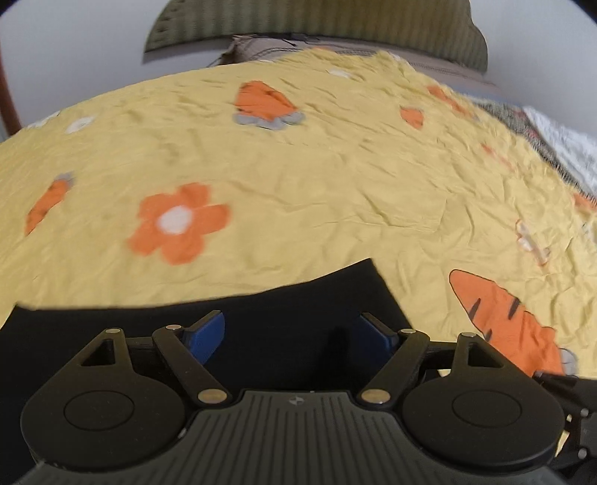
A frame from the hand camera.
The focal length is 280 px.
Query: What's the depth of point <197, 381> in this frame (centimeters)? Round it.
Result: 7
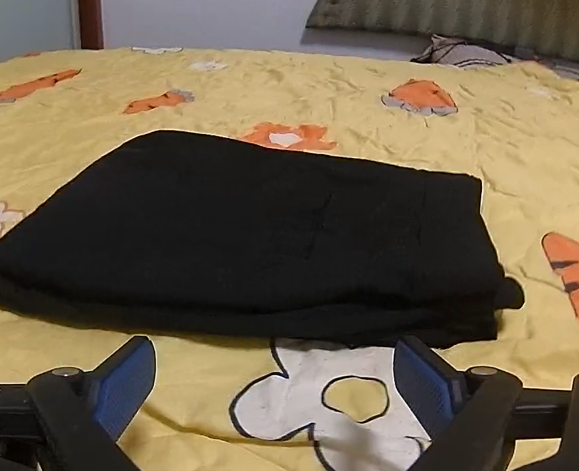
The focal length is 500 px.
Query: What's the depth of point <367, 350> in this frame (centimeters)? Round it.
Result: 24
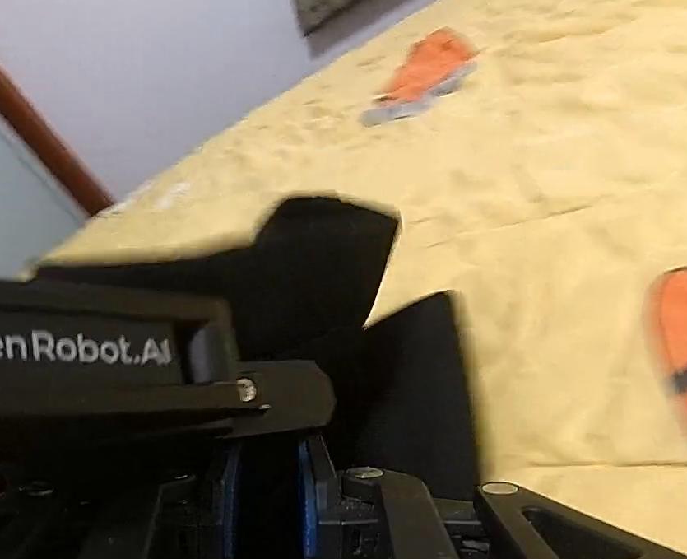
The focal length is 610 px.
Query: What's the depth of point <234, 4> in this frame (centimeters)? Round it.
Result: 133
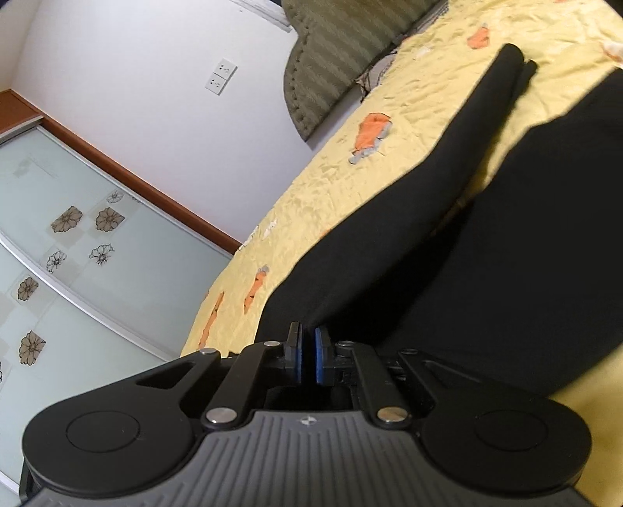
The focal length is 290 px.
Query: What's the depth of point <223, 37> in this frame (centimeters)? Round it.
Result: 103
